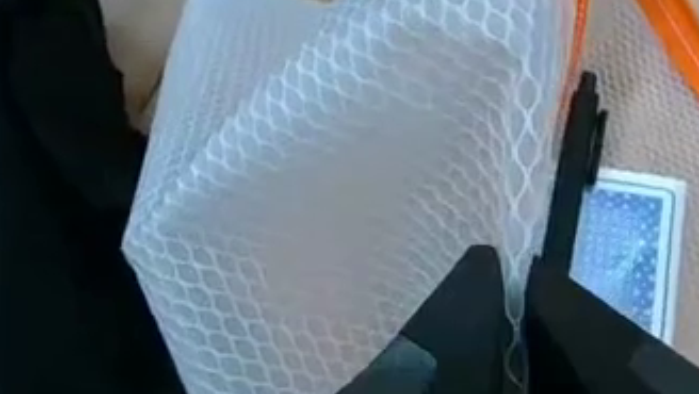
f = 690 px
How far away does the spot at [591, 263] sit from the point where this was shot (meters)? Approximately 0.234 meters
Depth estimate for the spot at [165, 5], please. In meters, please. Approximately 0.324 meters
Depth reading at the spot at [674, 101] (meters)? Approximately 0.255 meters
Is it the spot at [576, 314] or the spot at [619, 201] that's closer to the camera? The spot at [576, 314]
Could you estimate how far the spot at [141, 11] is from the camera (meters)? Approximately 0.325 meters
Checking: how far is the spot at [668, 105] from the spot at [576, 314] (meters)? Approximately 0.208 meters
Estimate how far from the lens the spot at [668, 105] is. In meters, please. Approximately 0.255 meters
